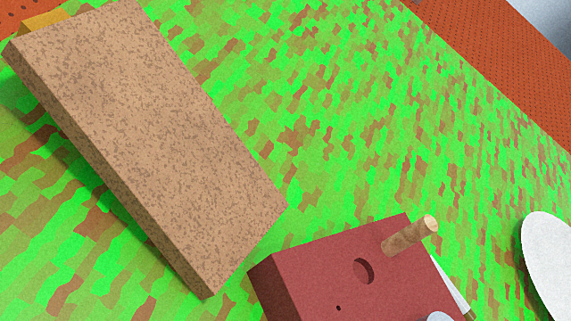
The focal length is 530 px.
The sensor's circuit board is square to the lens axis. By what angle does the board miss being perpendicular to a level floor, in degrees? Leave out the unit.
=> 41
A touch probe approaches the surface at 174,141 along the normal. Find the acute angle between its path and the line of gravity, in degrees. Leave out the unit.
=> 11
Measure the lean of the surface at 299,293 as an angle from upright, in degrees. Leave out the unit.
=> 90
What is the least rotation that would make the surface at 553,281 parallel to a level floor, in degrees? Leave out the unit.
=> 0
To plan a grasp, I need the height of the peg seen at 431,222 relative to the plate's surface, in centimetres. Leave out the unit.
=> 6
